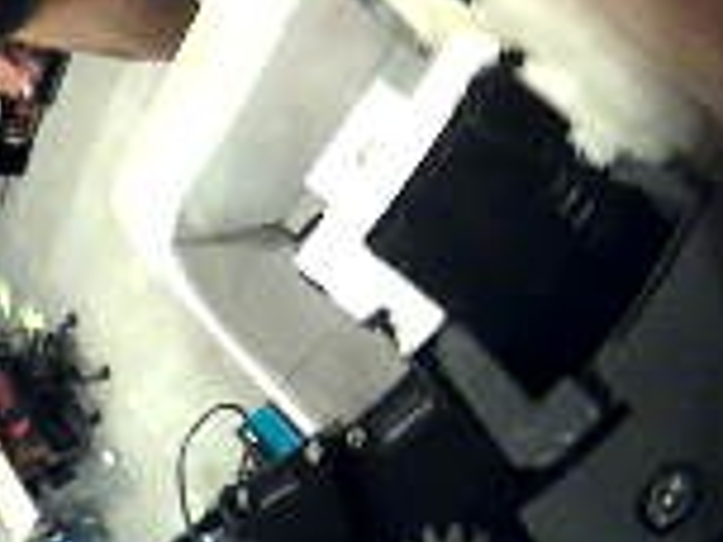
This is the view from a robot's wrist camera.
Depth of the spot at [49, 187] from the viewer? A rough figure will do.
~5 ft
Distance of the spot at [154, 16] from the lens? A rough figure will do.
~1 ft
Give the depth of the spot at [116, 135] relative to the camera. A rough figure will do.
~4 ft
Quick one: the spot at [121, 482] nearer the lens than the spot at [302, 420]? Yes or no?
no
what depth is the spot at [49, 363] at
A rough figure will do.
~6 ft
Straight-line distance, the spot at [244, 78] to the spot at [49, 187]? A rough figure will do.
~8 ft
